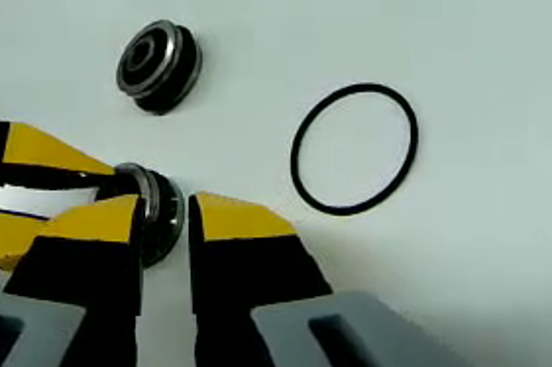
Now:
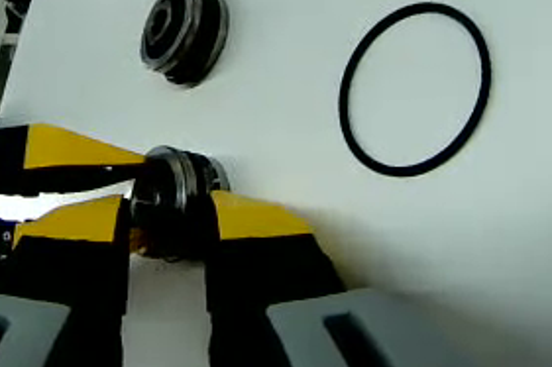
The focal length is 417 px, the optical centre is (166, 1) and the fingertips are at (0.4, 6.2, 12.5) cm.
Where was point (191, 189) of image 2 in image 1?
[155, 204]
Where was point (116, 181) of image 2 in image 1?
[82, 186]
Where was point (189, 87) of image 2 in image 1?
[157, 114]
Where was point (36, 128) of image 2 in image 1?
[17, 126]
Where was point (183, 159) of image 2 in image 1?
[149, 177]
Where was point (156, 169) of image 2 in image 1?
[121, 182]
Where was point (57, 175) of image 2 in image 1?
[31, 173]
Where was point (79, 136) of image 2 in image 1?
[57, 140]
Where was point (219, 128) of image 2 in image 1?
[180, 154]
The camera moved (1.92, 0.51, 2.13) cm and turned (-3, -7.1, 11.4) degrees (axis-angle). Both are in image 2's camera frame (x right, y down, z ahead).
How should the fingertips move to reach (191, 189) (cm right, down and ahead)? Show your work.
Match in image 1: (155, 204)
Lens distortion: noticeable, but triangulation still works here
With the camera's turn undone = (155, 204) rotated by (3, 7.1, -11.4) degrees = (244, 173)
Shift in x = 244 − 191 = 53 px
Pixels from centre = 244 − 166 = 78 px
Depth = (focal length × move right − pixels from centre × move ahead) ÷ shift = (417 × 1.92 − 78 × 2.13) ÷ 53 = (800.64 − 166.14) ÷ 53 = 634.5 ÷ 53 = 12.0 cm
Right of the camera ≈ 0.8 cm
Down from the camera ≈ 5.8 cm
Offset = (right, down, depth) − fingertips = (0.8, 5.8, 12.0) − (0.4, 6.2, 12.5) = (0.4, -0.4, -0.5) cm
Would the fingertips close on that exact spot? yes
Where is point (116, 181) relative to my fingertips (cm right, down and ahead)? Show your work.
Match in image 1: (82, 186)
Lens distortion: noticeable, but triangulation still works here
With the camera's turn undone = (82, 186) rotated by (3, 7.1, -11.4) degrees = (170, 166)
Shift in x = 170 − 116 = 54 px
Pixels from centre = 170 − 166 = 4 px
Depth = (focal length × move right − pixels from centre × move ahead) ÷ shift = (417 × 1.92 − 4 × 2.13) ÷ 54 = (800.64 − 8.52) ÷ 54 = 792.12 ÷ 54 = 14.7 cm
Right of the camera ≈ -1.9 cm
Down from the camera ≈ 6.8 cm
Offset = (right, down, depth) − fingertips = (-1.9, 6.8, 14.7) − (0.4, 6.2, 12.5) = (-2.3, 0.6, 2.2) cm
Would the fingertips close on that exact spot? no
